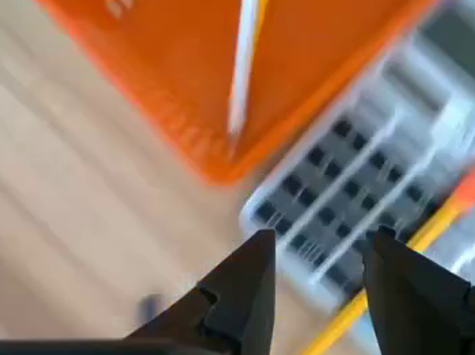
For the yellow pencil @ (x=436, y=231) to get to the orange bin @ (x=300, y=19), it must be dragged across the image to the left.
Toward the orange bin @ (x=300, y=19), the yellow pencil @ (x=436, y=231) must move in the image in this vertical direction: up.
